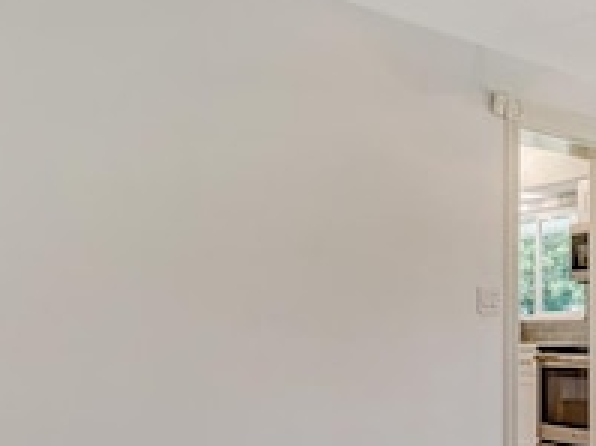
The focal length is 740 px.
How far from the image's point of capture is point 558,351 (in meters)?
4.82

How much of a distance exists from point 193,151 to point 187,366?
0.75 metres

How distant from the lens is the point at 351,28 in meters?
3.20

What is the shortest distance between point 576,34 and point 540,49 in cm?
24

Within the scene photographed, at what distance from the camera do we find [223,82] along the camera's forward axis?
2964 mm

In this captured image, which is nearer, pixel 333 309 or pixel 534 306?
pixel 333 309

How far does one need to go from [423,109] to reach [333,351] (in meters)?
1.13

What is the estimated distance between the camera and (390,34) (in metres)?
3.28

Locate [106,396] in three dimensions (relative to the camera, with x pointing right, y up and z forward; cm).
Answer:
(-58, -58, 266)

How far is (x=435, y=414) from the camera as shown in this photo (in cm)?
316

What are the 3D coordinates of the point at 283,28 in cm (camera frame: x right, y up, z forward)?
(-1, 72, 308)

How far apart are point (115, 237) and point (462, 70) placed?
165cm

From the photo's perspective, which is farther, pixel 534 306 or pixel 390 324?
pixel 534 306

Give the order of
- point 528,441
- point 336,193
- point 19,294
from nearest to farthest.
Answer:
point 19,294 < point 336,193 < point 528,441

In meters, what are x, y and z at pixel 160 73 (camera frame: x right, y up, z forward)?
(-0.41, 0.49, 2.88)

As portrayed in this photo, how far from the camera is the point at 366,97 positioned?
3206 mm

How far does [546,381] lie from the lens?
4.84m

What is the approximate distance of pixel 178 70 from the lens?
9.53ft

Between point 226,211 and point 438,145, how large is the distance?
996 millimetres

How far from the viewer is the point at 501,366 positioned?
3.33 m

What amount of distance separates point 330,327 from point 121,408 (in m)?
0.80

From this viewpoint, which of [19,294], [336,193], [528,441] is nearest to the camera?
[19,294]

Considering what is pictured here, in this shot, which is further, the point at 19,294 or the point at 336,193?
the point at 336,193
